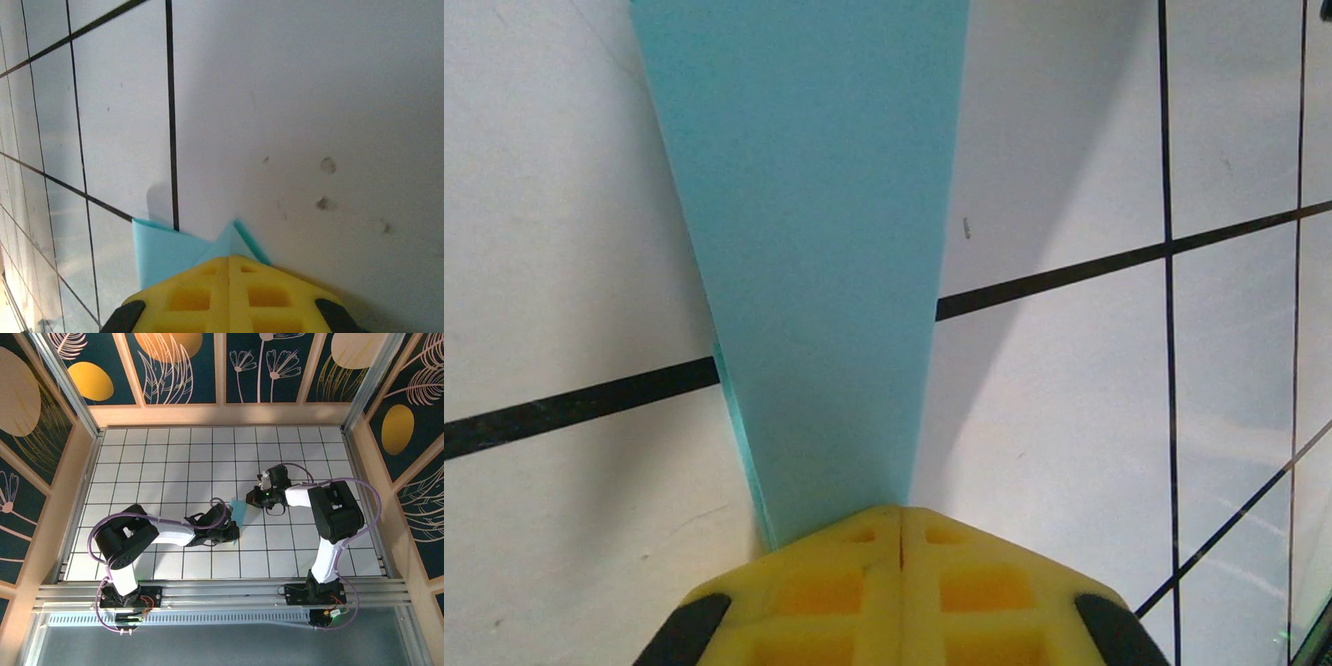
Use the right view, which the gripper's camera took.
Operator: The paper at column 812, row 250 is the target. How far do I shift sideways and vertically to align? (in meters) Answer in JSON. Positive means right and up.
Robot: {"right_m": -0.012, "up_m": 0.048}
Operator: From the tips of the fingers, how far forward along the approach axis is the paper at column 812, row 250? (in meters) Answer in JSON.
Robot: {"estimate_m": 0.007}
